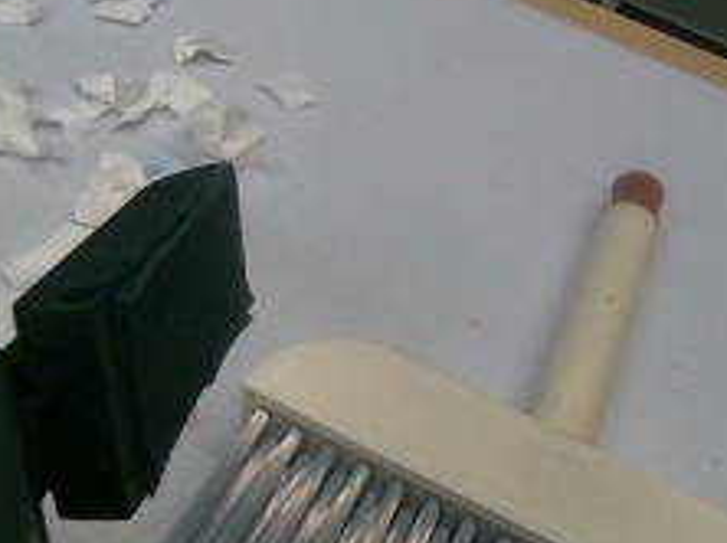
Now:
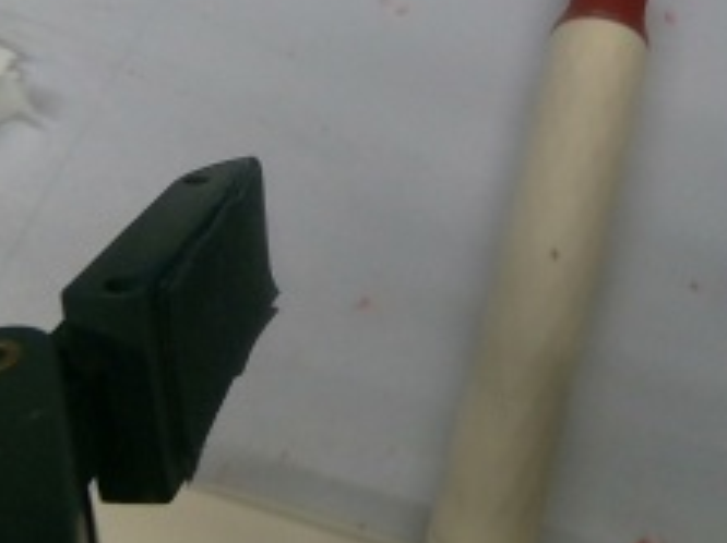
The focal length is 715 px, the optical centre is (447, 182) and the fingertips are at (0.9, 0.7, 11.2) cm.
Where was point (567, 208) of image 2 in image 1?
[615, 285]
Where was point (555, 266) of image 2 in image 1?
[611, 305]
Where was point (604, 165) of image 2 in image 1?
[635, 273]
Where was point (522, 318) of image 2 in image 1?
[590, 327]
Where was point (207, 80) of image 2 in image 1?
[382, 184]
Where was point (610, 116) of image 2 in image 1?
[640, 250]
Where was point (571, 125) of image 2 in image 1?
[618, 248]
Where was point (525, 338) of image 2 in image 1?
[593, 334]
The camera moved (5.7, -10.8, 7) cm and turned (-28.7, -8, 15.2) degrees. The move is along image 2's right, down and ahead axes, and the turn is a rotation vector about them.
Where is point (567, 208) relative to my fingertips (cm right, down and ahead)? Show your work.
In image 1: (615, 285)
Lens distortion: small
With the camera's turn undone = (615, 285) rotated by (28.7, 8, -15.2) degrees = (715, -156)
Disparity in y = -156 - 208 = -364 px
Pixels from centre = -156 - 182 = -338 px
Depth = (focal length * move down - pixels from centre * move ahead) / disparity = (715 * (-10.8) - (-338) * 7) / (-364) = (-7722 - (-2366)) / (-364) = -5356 / (-364) = 14.7 cm
Right of the camera = (x - centre x) * depth / focal length = (567 - 447) * 14.7 / 715 = 2.5 cm
Down from the camera = (y - centre y) * depth / focal length = (208 - 182) * 14.7 / 715 = 0.5 cm
From the fingertips = (right, down, depth) - fingertips = (2.5, 0.5, 14.7) - (0.9, 0.7, 11.2) = (1.6, -0.2, 3.5) cm
Is that point where the fingertips would close? no
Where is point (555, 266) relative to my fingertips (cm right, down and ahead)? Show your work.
In image 1: (611, 305)
Lens distortion: small
With the camera's turn undone = (611, 305) rotated by (28.7, 8, -15.2) degrees = (713, -132)
Disparity in y = -132 - 266 = -398 px
Pixels from centre = -132 - 182 = -314 px
Depth = (focal length * move down - pixels from centre * move ahead) / disparity = (715 * (-10.8) - (-314) * 7) / (-398) = (-7722 - (-2198)) / (-398) = -5524 / (-398) = 13.9 cm
Right of the camera = (x - centre x) * depth / focal length = (555 - 447) * 13.9 / 715 = 2.1 cm
Down from the camera = (y - centre y) * depth / focal length = (266 - 182) * 13.9 / 715 = 1.6 cm
From the fingertips = (right, down, depth) - fingertips = (2.1, 1.6, 13.9) - (0.9, 0.7, 11.2) = (1.2, 0.9, 2.7) cm
Is that point where the fingertips would close? no
